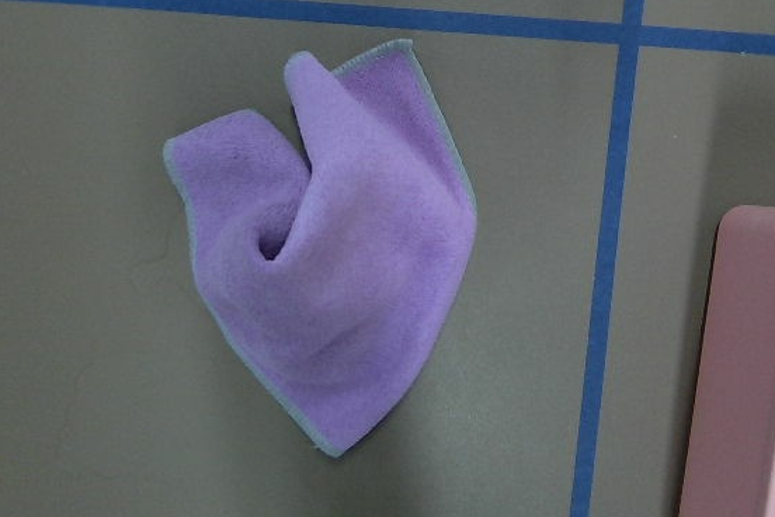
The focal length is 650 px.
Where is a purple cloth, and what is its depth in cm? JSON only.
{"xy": [330, 264], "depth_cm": 27.1}
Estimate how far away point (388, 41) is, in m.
0.330
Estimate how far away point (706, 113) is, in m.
0.328
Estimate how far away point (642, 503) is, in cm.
34.6
